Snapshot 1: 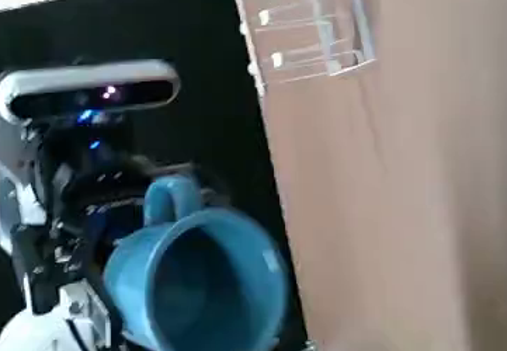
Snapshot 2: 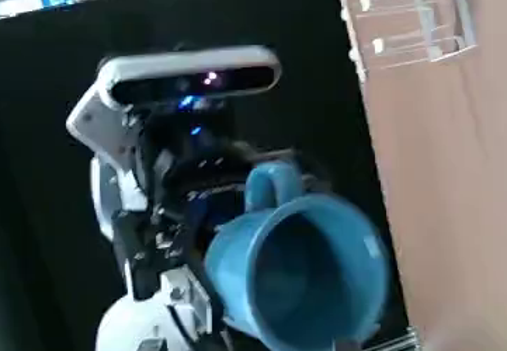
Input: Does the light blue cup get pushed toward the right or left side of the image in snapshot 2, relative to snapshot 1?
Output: right
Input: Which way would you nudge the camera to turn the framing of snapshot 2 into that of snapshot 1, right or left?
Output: right
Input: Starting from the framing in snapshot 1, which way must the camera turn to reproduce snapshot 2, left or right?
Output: left
